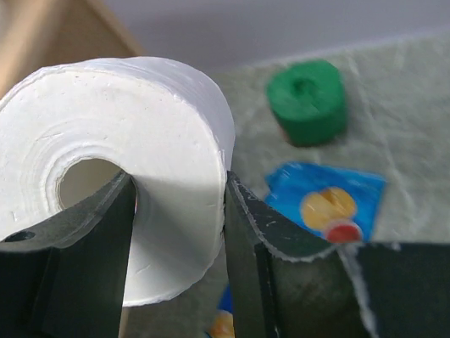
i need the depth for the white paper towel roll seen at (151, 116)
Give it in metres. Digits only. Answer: 0.121
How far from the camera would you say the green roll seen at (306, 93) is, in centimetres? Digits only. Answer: 50.2
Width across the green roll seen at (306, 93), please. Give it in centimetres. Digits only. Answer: 10.6
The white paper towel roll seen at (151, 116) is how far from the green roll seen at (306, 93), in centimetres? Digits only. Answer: 42.7
